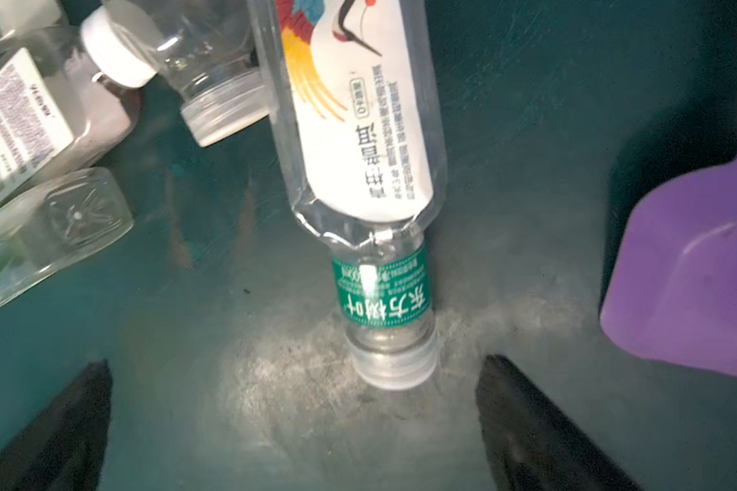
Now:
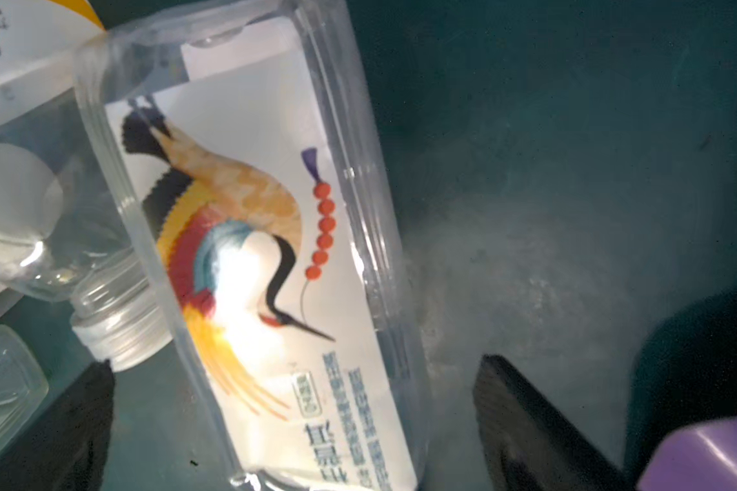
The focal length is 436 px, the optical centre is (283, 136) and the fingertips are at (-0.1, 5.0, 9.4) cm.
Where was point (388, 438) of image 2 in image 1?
[413, 145]
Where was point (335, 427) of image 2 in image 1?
[378, 129]
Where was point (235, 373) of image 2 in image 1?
[312, 81]
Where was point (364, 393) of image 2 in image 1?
[398, 103]
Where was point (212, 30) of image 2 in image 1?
out of view
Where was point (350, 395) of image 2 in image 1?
[389, 103]
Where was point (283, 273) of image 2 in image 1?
out of view
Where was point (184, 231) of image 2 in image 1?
out of view
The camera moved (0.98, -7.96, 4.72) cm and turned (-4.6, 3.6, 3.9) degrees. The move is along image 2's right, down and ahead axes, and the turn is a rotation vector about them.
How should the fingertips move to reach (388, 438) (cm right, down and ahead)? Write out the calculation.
Same point in image 1: (413, 145)
Lens distortion: small
Corrected for the turn = (413, 145) rotated by (4.6, -3.6, -3.9) degrees = (383, 102)
Shift in y = 102 − 438 = -336 px
Pixels from centre = 102 − 136 = -34 px
Depth = (focal length × move down − pixels from centre × move ahead) / shift = (436 × (-7.96) − (-34) × 4.72) / (-336) = (-3470.56 − (-160.48)) / (-336) = -3310.08 / (-336) = 9.9 cm
Right of the camera ≈ 2.4 cm
Down from the camera ≈ 6.4 cm
From the fingertips = (right, down, depth) − fingertips = (2.4, 6.4, 9.9) − (-0.1, 5.0, 9.4) = (2.5, 1.4, 0.5) cm
Would the fingertips close on that exact spot? maybe
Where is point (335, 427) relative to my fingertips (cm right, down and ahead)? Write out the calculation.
Same point in image 1: (378, 129)
Lens distortion: small
Corrected for the turn = (378, 129) rotated by (4.6, -3.6, -3.9) degrees = (348, 89)
Shift in y = 89 − 427 = -338 px
Pixels from centre = 89 − 136 = -47 px
Depth = (focal length × move down − pixels from centre × move ahead) / shift = (436 × (-7.96) − (-47) × 4.72) / (-338) = (-3470.56 − (-221.84)) / (-338) = -3248.72 / (-338) = 9.6 cm
Right of the camera ≈ 1.2 cm
Down from the camera ≈ 6.0 cm
From the fingertips = (right, down, depth) − fingertips = (1.2, 6.0, 9.6) − (-0.1, 5.0, 9.4) = (1.3, 1.0, 0.2) cm
Would the fingertips close on that exact spot? yes
